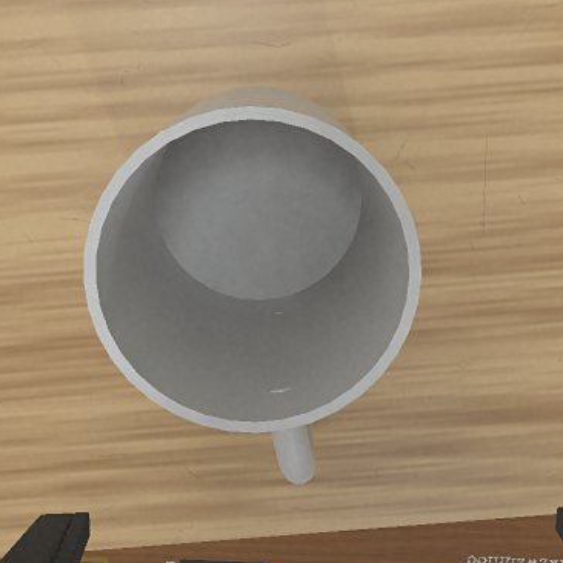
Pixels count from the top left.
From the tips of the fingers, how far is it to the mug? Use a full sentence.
The gap between the jaw tips and the mug is about 19.0 centimetres.
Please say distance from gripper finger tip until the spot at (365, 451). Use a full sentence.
The spot at (365, 451) lies roughly 21.4 centimetres from the fingertips.
